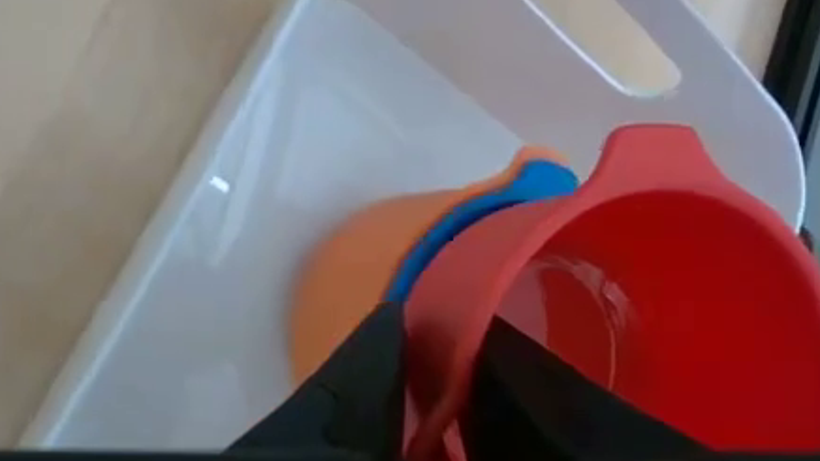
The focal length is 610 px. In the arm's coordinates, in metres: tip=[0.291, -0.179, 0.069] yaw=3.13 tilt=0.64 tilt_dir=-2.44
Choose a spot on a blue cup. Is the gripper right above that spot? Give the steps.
Blue cup: at (548, 181)
Where the gripper would land: (274, 296)
Error right in the picture: about 0.039 m
Error up in the picture: about 0.029 m
Picture right, in the arm's axes = (cos(yaw), sin(yaw)) = (cos(3.13), sin(3.13)) = (-1.000, 0.012)
Picture up, in the arm's axes = (-sin(yaw), cos(yaw)) = (-0.012, -1.000)
Move = error right * picture right + error up * picture up = 0.039 * (-1.000, 0.012) + 0.029 * (-0.012, -1.000) = (-0.039, -0.029) m
Target = tip + move = (0.291, -0.179) + (-0.039, -0.029) = (0.252, -0.208) m
Distance to move = sqrt((-0.039)^2 + (-0.029)^2) = 0.049 m
Lined up (within 0.02 m)? 0.049 >= 0.02, so no
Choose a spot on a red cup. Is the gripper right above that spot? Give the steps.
Red cup: at (655, 322)
Where the gripper would land: (274, 296)
Error right in the picture: about 0.059 m
Error up in the picture: about -0.002 m
Picture right, in the arm's axes = (cos(yaw), sin(yaw)) = (cos(3.13), sin(3.13)) = (-1.000, 0.012)
Picture up, in the arm's axes = (-sin(yaw), cos(yaw)) = (-0.012, -1.000)
Move = error right * picture right + error up * picture up = 0.059 * (-1.000, 0.012) + (-0.002) * (-0.012, -1.000) = (-0.059, 0.003) m
Target = tip + move = (0.291, -0.179) + (-0.059, 0.003) = (0.232, -0.176) m
Distance to move = sqrt((-0.059)^2 + 0.003^2) = 0.059 m
Lined up (within 0.02 m)? 0.059 >= 0.02, so no
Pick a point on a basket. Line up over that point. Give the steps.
Basket: at (324, 87)
Where the gripper would land: (274, 296)
Error right in the picture: about 0.013 m
Error up in the picture: about 0.061 m
Picture right, in the arm's axes = (cos(yaw), sin(yaw)) = (cos(3.13), sin(3.13)) = (-1.000, 0.012)
Picture up, in the arm's axes = (-sin(yaw), cos(yaw)) = (-0.012, -1.000)
Move = error right * picture right + error up * picture up = 0.013 * (-1.000, 0.012) + 0.061 * (-0.012, -1.000) = (-0.014, -0.061) m
Target = tip + move = (0.291, -0.179) + (-0.014, -0.061) = (0.277, -0.240) m
Distance to move = sqrt((-0.014)^2 + (-0.061)^2) = 0.063 m
Lined up to begin with (within 0.02 m)? 0.063 >= 0.02, so no
